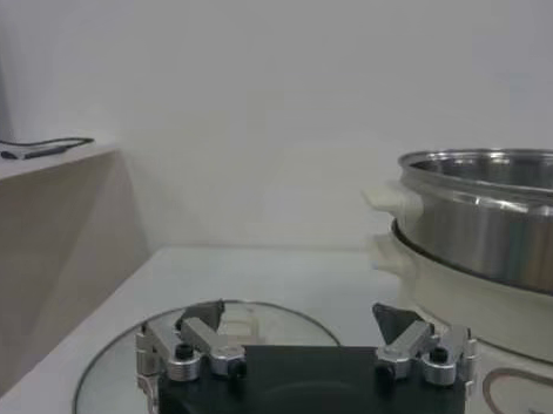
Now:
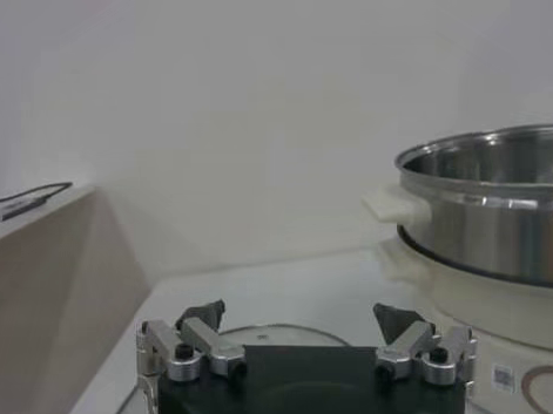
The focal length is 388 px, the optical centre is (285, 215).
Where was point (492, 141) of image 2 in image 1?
[497, 159]
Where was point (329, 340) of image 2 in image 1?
[314, 327]
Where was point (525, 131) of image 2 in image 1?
[531, 155]
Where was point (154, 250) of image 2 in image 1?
[161, 218]
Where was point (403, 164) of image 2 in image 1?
[406, 164]
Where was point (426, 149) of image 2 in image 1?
[432, 156]
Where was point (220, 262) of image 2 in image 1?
[221, 239]
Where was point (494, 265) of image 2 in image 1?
[478, 264]
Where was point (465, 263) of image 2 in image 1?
[450, 259]
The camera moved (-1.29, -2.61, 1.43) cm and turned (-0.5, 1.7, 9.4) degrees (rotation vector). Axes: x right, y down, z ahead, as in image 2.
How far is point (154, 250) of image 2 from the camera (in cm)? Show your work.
Match in image 1: (161, 218)
Lens distortion: small
Without the rotation = (161, 218) rotated by (0.5, -1.7, -9.4) degrees = (150, 236)
Shift in y = 236 - 250 = -14 px
Pixels from centre = 236 - 215 = 21 px
Depth = (focal length · move down - pixels from centre · move ahead) / shift = (388 · (-2.61) - 21 · 1.43) / (-14) = (-1012.68 - 30.03) / (-14) = -1042.71 / (-14) = 74.5 cm
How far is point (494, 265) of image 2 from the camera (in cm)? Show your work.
Match in image 1: (478, 264)
Lens distortion: small
Without the rotation = (478, 264) rotated by (0.5, -1.7, -9.4) degrees = (469, 229)
Shift in y = 229 - 265 = -36 px
Pixels from centre = 229 - 215 = 14 px
Depth = (focal length · move down - pixels from centre · move ahead) / shift = (388 · (-2.61) - 14 · 1.43) / (-36) = (-1012.68 - 20.02) / (-36) = -1032.7 / (-36) = 28.7 cm
